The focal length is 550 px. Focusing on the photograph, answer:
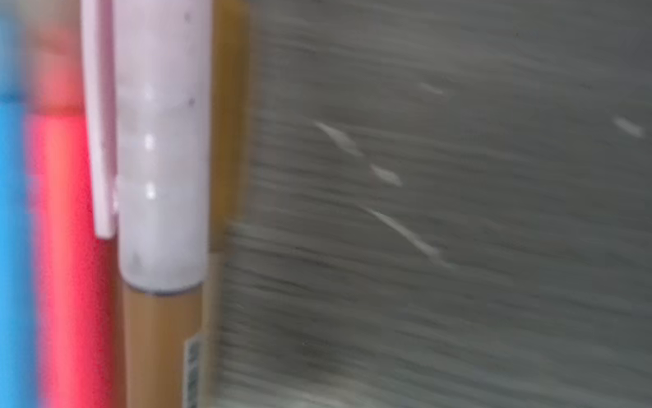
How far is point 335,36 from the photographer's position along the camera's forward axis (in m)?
0.131

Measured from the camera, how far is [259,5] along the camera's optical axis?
0.128m

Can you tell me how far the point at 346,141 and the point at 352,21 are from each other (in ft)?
0.085

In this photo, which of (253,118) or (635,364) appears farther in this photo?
(635,364)

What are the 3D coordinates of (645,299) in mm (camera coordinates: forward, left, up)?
(151, -67, -19)

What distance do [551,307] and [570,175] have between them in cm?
2.9

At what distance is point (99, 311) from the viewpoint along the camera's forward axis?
4.81 inches

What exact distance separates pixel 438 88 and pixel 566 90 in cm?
2.7

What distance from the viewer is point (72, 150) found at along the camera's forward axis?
0.115 meters

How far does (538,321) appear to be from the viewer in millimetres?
149

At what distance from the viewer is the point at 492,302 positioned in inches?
5.77

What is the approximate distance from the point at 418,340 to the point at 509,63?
63mm

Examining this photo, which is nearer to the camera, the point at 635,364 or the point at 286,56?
the point at 286,56

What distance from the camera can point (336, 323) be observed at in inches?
5.60

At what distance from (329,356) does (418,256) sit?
0.102ft

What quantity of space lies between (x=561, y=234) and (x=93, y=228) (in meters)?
0.107

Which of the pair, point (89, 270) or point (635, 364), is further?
point (635, 364)

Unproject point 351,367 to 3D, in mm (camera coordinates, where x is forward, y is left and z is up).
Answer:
(144, -4, -37)

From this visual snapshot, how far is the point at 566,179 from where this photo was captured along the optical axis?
0.144m

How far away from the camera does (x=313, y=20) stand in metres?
0.130

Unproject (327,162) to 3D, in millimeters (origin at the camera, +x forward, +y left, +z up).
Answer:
(136, 1, 9)
